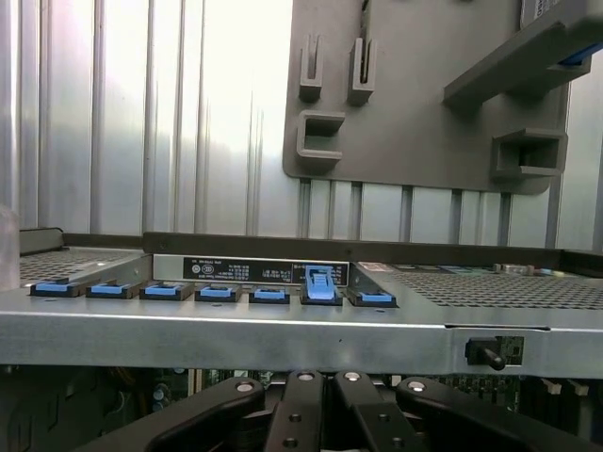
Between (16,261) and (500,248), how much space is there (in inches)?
11.95

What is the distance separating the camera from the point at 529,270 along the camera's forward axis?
263 millimetres

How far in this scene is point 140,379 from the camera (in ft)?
0.699

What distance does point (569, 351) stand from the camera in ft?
0.408

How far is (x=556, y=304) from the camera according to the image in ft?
0.529

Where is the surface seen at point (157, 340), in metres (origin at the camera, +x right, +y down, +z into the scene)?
(-0.046, 0.035, 0.119)

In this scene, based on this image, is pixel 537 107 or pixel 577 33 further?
pixel 537 107

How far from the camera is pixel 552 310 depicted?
15.0 cm

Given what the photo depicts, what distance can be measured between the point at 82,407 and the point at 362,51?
0.921 ft

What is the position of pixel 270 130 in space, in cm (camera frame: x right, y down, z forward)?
(-2.3, -7.6, 28.2)

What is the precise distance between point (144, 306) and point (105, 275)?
8.1 centimetres

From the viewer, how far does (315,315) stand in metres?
0.128

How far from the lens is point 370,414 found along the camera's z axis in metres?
0.085

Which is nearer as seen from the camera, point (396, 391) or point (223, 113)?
point (396, 391)

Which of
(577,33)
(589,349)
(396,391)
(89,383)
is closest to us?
(396,391)

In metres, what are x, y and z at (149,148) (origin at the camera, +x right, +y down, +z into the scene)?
(-0.114, -0.062, 0.279)

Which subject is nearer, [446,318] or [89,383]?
[446,318]

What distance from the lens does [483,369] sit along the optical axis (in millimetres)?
125

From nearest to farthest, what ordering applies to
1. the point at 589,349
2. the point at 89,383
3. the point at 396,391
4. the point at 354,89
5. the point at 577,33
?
the point at 396,391 → the point at 589,349 → the point at 577,33 → the point at 89,383 → the point at 354,89

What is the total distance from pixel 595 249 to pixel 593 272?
0.207 ft

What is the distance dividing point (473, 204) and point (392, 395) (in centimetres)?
23.0

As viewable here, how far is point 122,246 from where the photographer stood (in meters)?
0.280

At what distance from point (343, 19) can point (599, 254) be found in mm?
248
